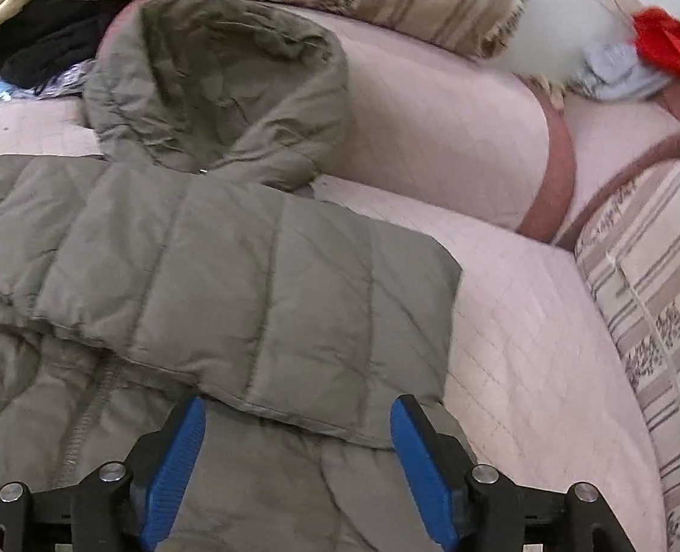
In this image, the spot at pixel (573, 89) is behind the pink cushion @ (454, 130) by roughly 14 cm.
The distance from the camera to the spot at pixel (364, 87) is 45 cm.
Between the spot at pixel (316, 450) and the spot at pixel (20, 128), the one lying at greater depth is the spot at pixel (20, 128).
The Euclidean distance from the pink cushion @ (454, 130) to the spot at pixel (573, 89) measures 44 cm.
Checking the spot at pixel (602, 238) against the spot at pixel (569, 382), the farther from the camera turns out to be the spot at pixel (602, 238).
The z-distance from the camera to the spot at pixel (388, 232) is 29 cm.
